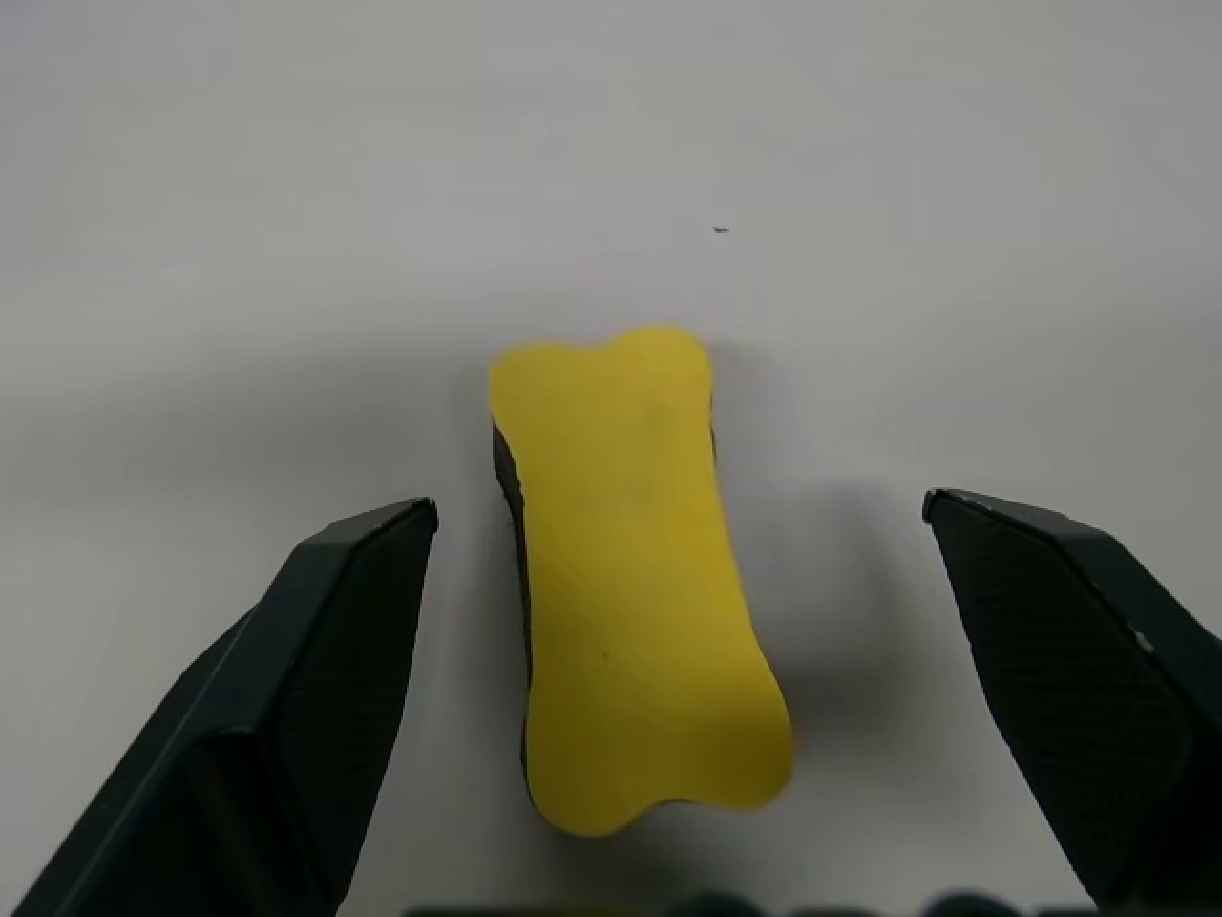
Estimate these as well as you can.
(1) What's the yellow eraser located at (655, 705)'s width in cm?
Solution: roughly 2.9 cm
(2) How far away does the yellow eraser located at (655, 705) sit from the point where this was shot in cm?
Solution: roughly 9.4 cm
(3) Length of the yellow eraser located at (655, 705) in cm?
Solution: roughly 6.3 cm
